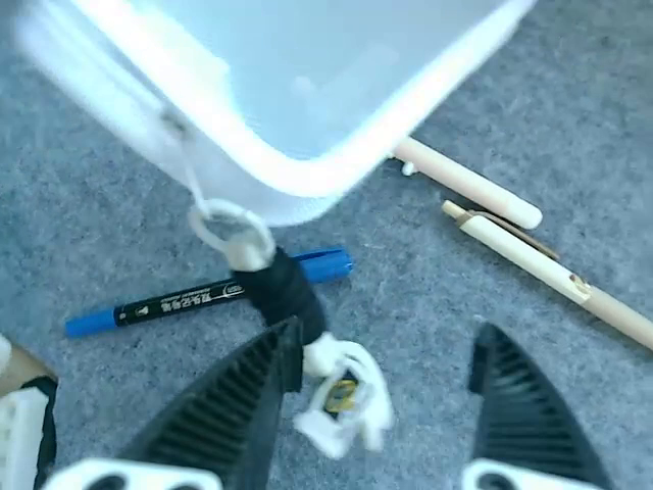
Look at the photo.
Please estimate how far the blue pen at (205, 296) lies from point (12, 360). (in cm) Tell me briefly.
The distance from the blue pen at (205, 296) to point (12, 360) is 10.0 cm.
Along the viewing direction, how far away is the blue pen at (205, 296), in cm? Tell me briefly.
The blue pen at (205, 296) has a depth from the camera of 21.2 cm.
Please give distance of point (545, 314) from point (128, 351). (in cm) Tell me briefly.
The Euclidean distance from point (545, 314) to point (128, 351) measures 19.5 cm.
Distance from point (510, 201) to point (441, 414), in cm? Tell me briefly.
Measured in 3D, the distance from point (441, 414) to point (510, 201) is 10.2 cm.
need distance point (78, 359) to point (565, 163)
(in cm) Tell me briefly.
The real-world distance between point (78, 359) and point (565, 163) is approximately 25.1 cm.
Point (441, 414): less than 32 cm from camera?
Yes.
